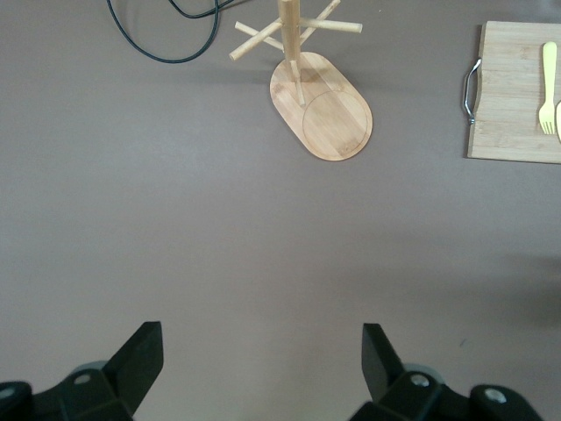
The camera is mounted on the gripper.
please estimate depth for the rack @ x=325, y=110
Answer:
63.1 cm
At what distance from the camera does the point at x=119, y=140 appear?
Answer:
66.3 cm
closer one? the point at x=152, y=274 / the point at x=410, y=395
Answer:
the point at x=410, y=395
